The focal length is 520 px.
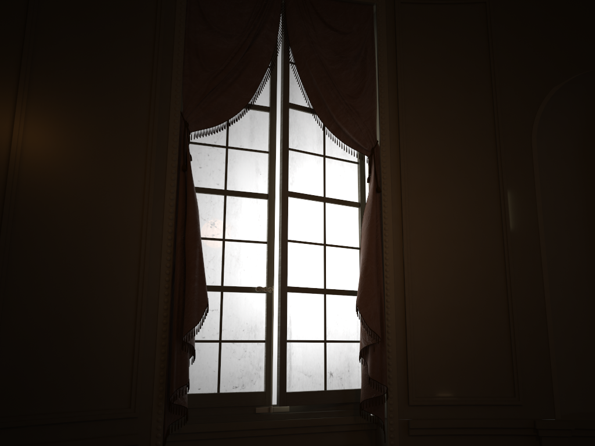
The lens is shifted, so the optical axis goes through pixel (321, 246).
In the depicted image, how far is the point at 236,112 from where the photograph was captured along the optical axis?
323 cm

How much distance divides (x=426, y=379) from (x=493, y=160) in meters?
1.52

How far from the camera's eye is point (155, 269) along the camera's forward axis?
2.81 m

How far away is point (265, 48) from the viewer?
11.1 feet

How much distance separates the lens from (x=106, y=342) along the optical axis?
2.61 metres

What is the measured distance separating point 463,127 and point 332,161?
0.92m

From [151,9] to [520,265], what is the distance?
276 cm

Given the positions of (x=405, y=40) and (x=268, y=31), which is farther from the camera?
(x=405, y=40)

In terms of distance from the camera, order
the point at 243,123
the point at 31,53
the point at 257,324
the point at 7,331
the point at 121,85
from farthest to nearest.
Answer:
the point at 243,123, the point at 257,324, the point at 121,85, the point at 31,53, the point at 7,331

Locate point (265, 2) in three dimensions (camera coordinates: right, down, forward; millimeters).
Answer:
(-374, -1634, 3439)

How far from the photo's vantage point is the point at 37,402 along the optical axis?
238cm

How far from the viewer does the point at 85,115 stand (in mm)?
2724

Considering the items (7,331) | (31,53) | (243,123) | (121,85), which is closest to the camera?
(7,331)

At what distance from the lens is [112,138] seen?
279 cm

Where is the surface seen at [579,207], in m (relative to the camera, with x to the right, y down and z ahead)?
(1.87, -0.29, 3.72)

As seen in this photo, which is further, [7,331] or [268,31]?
[268,31]

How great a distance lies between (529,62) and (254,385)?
2848 millimetres

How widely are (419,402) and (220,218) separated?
5.52ft

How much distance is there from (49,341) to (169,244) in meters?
0.76

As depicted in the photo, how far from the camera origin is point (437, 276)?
3.32 meters

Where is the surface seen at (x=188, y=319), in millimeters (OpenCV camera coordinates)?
(-693, 378, 2692)

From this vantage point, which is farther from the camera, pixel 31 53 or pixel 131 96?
pixel 131 96

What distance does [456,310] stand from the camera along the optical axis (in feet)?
10.8
